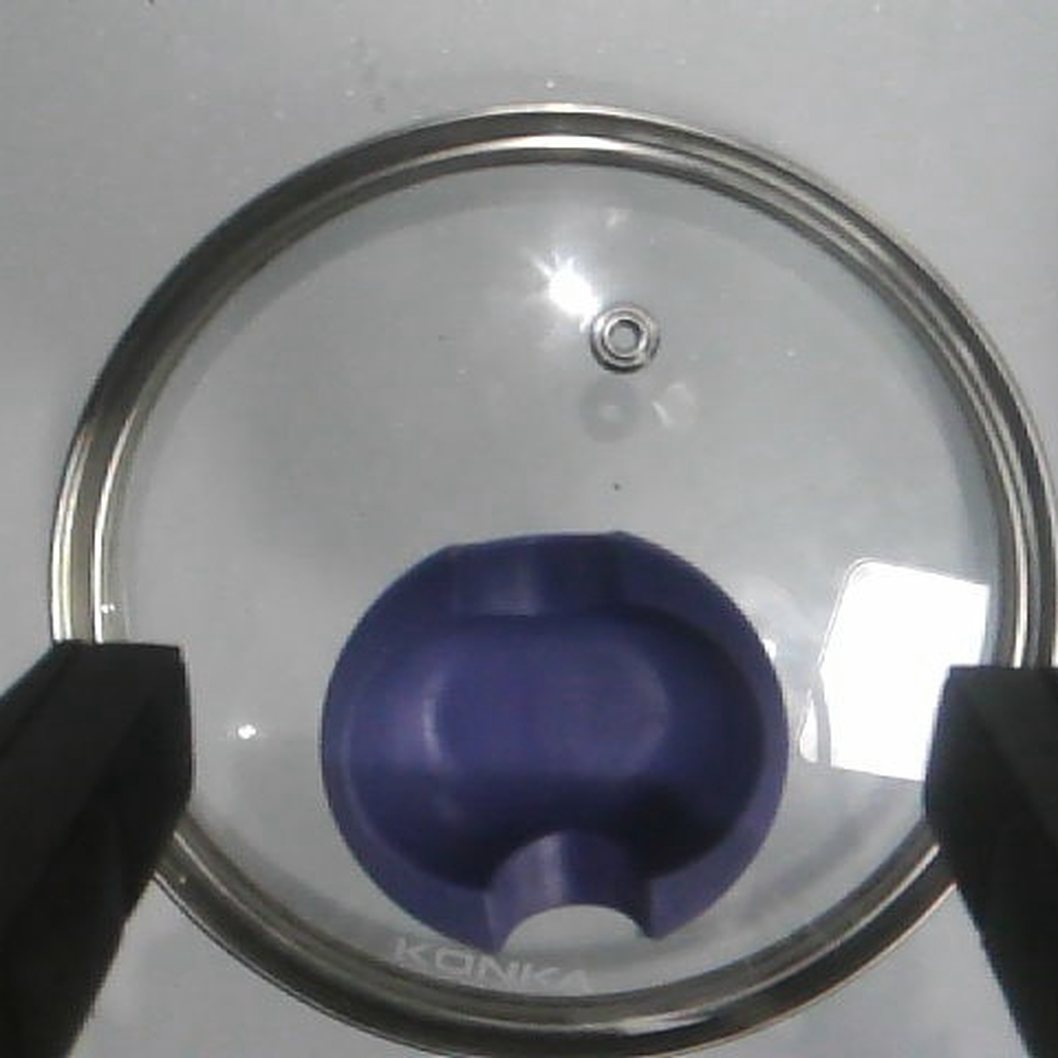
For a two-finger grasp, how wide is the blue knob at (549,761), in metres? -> About 0.061 metres.
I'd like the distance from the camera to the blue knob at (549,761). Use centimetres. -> Estimated at 15.0 centimetres.
